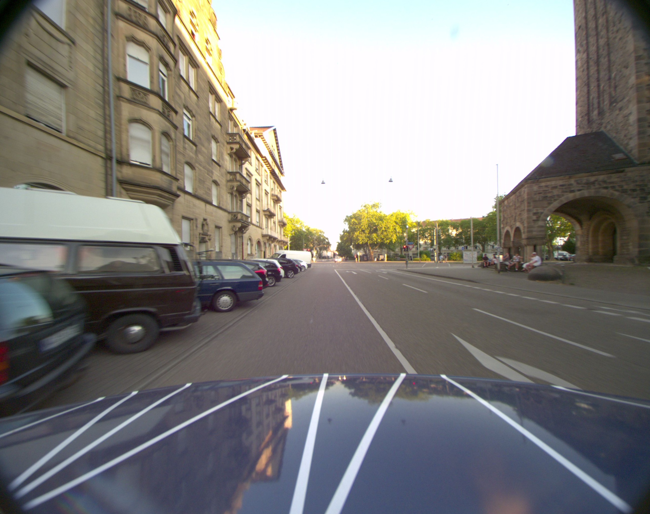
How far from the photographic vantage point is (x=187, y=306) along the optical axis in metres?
3.85

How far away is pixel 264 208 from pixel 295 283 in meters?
20.4

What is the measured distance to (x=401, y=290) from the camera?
1063 centimetres

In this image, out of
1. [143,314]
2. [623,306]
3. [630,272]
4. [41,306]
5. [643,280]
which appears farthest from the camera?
[630,272]

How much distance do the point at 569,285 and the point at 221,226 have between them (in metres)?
22.4

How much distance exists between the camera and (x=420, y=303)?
25.3ft

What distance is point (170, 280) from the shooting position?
3813mm

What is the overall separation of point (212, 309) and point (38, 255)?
3.49 meters

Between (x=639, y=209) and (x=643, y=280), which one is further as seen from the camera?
(x=639, y=209)

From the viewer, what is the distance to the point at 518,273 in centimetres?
1618

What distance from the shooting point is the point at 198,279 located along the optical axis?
4446mm

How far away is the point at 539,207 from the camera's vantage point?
16.4 metres

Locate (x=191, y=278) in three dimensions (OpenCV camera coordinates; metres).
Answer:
(-2.74, 0.38, 4.64)

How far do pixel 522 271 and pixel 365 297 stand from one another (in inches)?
563

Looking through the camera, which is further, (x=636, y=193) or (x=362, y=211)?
(x=362, y=211)

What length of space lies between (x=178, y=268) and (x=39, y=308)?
1732mm

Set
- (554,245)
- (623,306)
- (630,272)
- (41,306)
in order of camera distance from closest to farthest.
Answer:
(41,306) → (623,306) → (630,272) → (554,245)

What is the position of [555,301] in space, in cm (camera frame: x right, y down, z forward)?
(810, 146, 808)

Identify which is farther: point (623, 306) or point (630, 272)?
point (630, 272)

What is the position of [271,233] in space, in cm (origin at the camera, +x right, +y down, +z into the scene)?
(-790, -370, 3269)

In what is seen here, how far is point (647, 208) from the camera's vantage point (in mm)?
14238

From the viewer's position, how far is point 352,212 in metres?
78.1

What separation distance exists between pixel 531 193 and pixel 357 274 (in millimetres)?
14142
